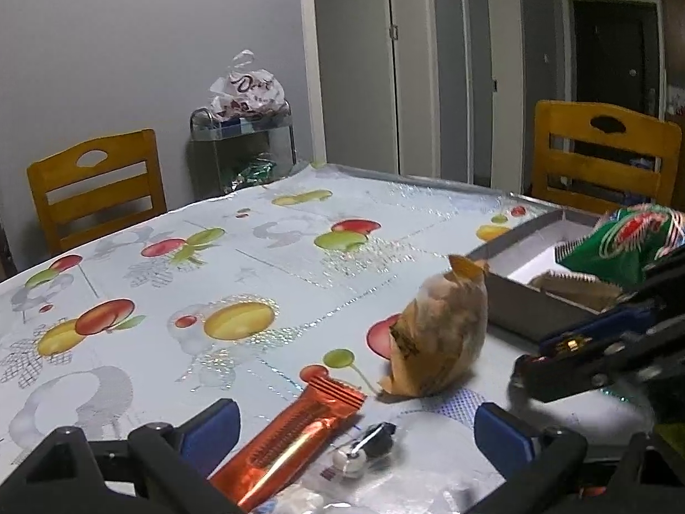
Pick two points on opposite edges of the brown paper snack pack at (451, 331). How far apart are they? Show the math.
Real size ≈ 5.0 cm
Endpoints: (396, 321), (485, 338)
Size in pixels = √((485 - 396)² + (338 - 321)²) = 91 px
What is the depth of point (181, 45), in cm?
114.6
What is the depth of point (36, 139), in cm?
92.4
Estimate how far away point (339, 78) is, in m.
2.427
